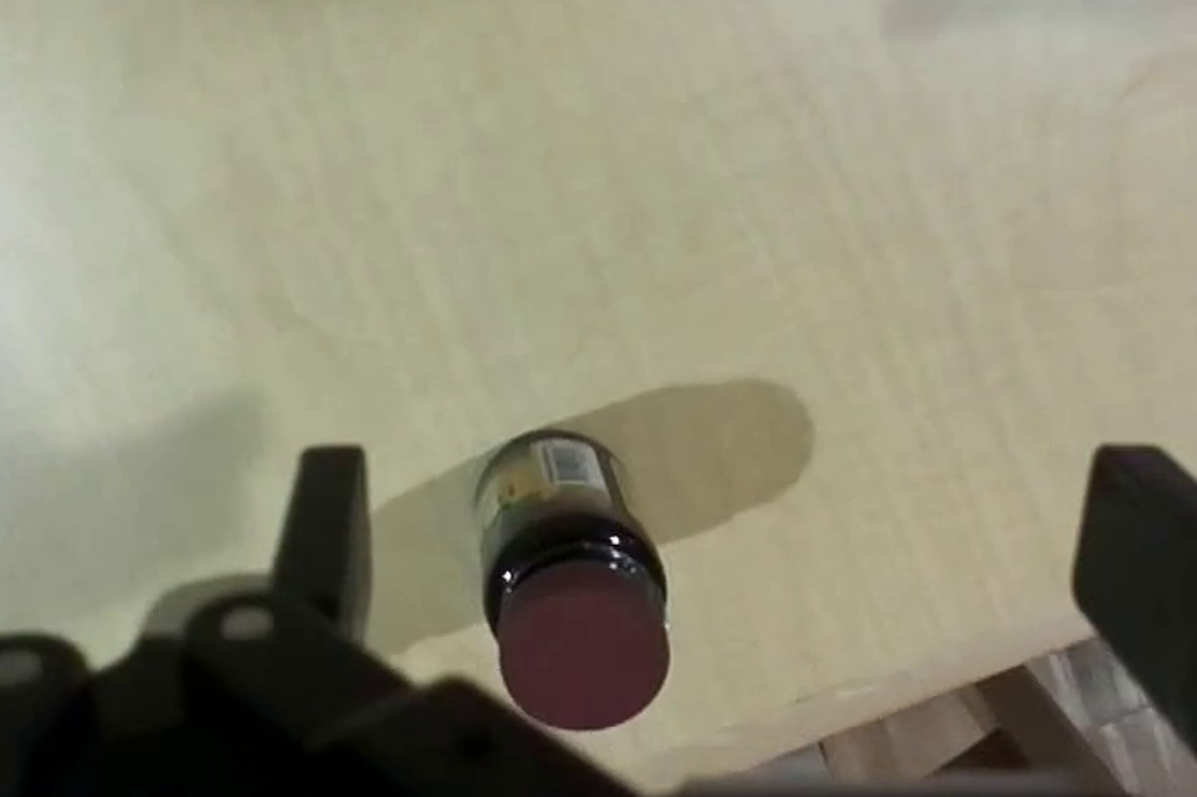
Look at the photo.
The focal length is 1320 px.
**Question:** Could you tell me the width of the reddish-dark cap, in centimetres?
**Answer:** 4.0 centimeters.

